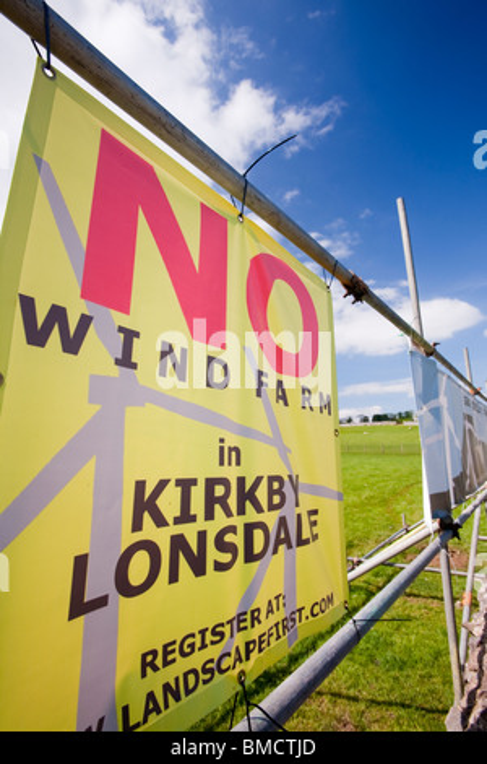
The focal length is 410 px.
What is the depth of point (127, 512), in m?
0.80
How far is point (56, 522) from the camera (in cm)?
71.8
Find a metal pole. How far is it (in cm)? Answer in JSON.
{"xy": [442, 555], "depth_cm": 193.5}
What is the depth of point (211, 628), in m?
0.89
